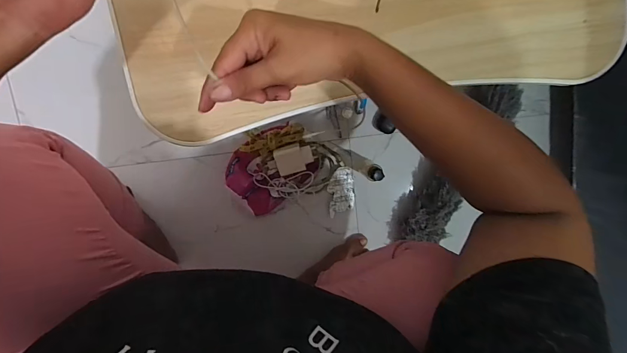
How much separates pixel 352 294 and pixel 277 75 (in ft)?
0.781

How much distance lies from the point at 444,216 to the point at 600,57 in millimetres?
320

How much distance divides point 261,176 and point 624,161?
0.633 m

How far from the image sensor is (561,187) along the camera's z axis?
11.40 inches

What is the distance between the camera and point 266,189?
648 mm

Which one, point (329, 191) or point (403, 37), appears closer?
point (403, 37)

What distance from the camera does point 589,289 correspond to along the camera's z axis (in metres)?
0.244

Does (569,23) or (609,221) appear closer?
(569,23)

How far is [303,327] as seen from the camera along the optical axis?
28.3 centimetres

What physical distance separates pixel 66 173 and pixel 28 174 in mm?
31

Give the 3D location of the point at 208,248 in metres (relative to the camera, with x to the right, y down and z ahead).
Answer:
(-0.208, 0.143, 0.663)

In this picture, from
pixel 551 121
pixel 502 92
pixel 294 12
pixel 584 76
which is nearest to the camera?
pixel 294 12

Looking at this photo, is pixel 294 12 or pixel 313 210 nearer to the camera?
pixel 294 12

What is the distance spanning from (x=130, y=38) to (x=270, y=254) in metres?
0.450

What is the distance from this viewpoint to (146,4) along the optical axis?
36.1cm

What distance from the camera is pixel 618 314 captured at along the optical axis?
22.33 inches

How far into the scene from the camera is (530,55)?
15.71 inches

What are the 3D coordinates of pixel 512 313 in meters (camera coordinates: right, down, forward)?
(0.139, 0.095, 0.233)

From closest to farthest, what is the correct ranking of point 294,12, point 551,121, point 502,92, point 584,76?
point 294,12
point 584,76
point 502,92
point 551,121

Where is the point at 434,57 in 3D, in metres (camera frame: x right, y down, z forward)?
(0.141, -0.140, 0.392)

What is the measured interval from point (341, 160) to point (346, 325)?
0.395 metres

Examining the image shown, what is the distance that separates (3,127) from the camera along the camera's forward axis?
28.7cm

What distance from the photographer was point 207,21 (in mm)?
369
